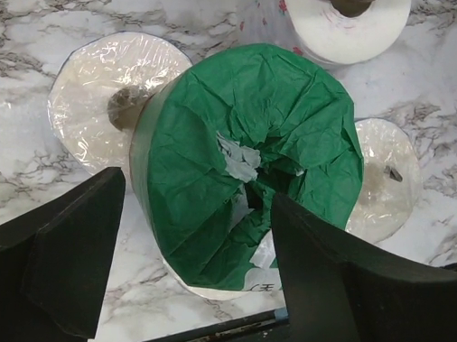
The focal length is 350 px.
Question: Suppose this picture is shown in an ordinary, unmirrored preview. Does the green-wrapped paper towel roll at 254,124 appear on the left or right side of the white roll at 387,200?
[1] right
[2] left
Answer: 2

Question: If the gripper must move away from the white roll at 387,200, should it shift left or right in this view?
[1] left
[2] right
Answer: 1

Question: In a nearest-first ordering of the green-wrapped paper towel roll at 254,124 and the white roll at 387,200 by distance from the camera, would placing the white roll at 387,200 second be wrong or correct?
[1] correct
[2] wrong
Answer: 1

